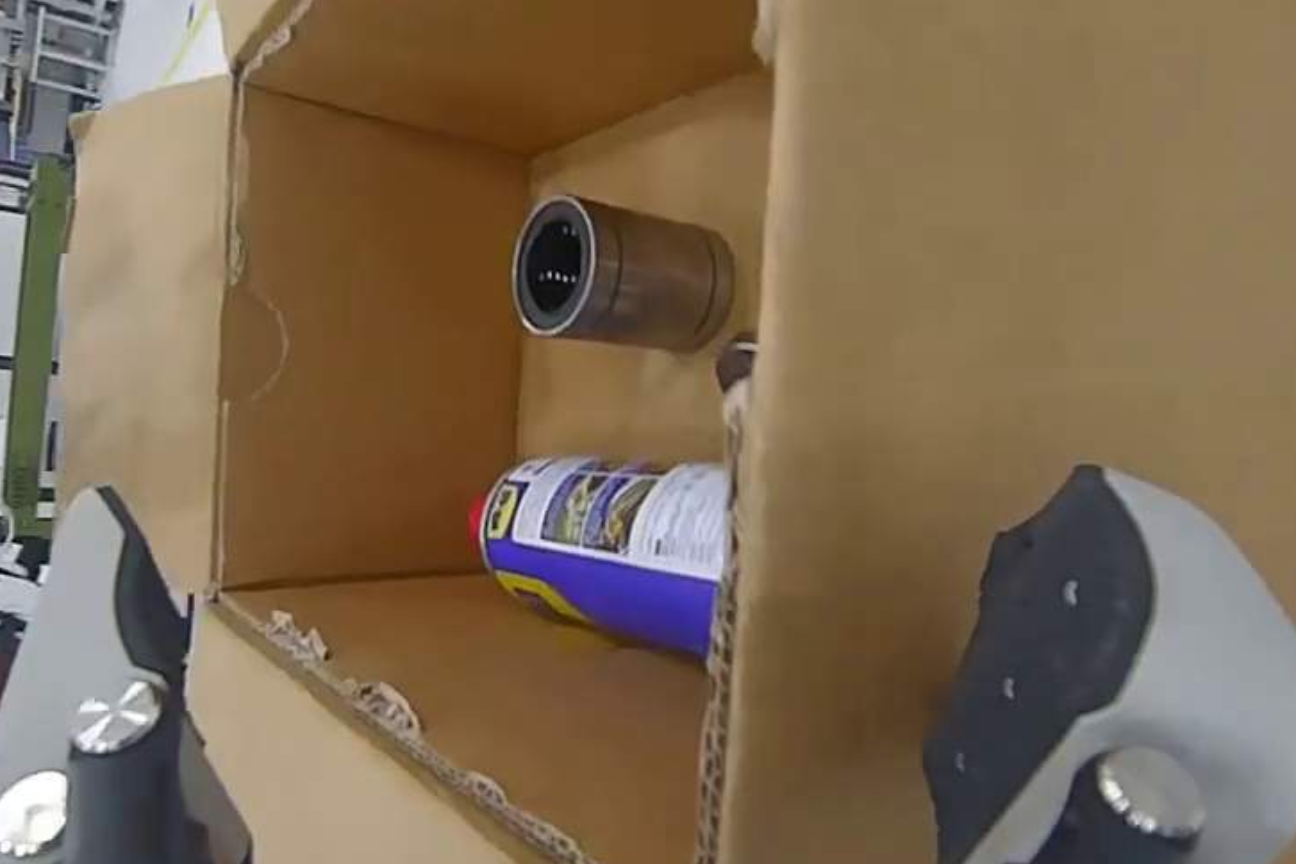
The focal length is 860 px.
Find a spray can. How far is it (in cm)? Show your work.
Location: (620, 550)
Edges: (595, 627), (604, 459)
Size in pixels = sqrt((604 - 595)^2 + (627 - 459)^2) = 168 px
Physical size ≈ 6.1 cm
Depth = focal length * physical size / size in pixels = 860 * 6.1 / 168 = 31.2 cm
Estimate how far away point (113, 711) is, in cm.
8.5
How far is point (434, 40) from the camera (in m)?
0.31
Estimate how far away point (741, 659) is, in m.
0.12
